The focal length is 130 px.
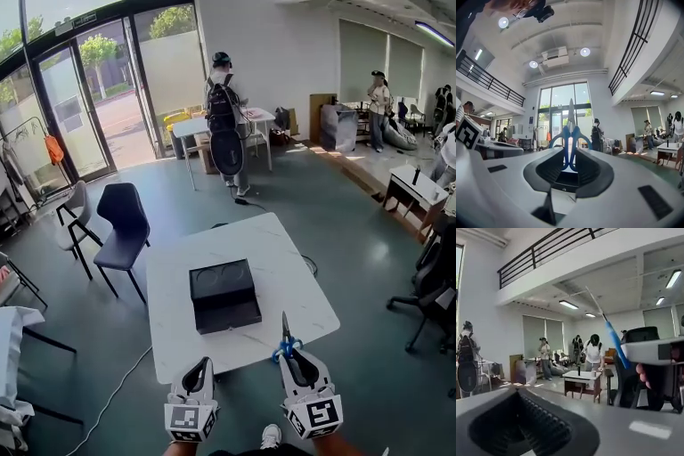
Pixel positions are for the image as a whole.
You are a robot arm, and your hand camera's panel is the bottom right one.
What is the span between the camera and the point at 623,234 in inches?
74.36

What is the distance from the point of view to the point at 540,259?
2887 millimetres

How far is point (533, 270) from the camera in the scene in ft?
8.956

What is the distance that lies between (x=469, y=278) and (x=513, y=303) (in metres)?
1.871

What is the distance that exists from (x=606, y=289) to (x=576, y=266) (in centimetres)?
201.3

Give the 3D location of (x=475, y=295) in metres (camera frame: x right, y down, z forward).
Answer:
(-2.691, -1.400, 2.887)

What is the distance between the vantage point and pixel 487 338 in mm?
3282

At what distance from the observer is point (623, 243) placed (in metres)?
1.928

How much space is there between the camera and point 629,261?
102.88 inches

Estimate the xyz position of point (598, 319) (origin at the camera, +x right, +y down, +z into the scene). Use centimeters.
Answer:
(148.9, -113.1, 692.0)

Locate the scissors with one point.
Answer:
[617,345]

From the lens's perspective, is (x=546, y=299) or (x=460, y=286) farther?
(x=546, y=299)

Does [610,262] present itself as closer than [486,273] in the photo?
Yes

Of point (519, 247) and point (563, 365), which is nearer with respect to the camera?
point (519, 247)

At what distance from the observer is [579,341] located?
7106 mm

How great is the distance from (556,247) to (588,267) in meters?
1.191

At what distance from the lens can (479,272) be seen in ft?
9.745

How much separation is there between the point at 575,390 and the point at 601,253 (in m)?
2.643
